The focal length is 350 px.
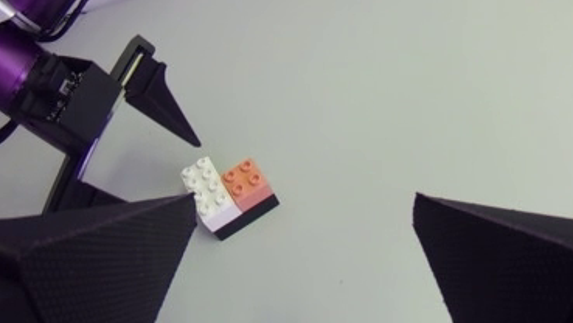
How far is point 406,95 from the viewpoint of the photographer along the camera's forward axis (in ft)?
1.16

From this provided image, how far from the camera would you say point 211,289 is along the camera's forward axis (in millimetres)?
282

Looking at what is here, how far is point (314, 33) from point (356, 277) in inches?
13.26

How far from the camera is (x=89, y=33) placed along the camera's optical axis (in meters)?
0.73

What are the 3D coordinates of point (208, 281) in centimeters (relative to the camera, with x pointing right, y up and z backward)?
(-6.7, -10.4, -28.8)

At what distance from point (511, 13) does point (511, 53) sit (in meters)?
0.10

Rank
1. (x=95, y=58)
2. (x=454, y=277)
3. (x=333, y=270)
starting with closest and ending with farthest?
1. (x=454, y=277)
2. (x=333, y=270)
3. (x=95, y=58)

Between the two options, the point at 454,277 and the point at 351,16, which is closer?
the point at 454,277

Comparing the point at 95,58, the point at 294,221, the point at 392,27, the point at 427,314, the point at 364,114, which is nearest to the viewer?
the point at 427,314

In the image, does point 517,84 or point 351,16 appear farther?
point 351,16

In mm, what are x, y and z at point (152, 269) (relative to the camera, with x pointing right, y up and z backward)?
(-36, -30, -87)

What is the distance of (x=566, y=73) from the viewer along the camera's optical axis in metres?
0.30

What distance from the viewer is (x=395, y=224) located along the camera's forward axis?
27.5 centimetres

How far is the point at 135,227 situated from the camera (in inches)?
3.13

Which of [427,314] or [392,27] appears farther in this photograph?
[392,27]

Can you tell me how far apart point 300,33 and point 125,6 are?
562 mm

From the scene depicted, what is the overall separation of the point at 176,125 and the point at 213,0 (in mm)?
444

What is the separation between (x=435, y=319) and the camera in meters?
0.22

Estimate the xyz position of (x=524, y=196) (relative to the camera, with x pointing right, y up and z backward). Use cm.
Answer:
(19.9, -3.6, -25.1)

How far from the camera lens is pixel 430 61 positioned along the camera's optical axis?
0.37 m

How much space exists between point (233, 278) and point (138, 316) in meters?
0.21

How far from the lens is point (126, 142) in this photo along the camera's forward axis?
0.43 m

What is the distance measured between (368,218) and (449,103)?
151mm
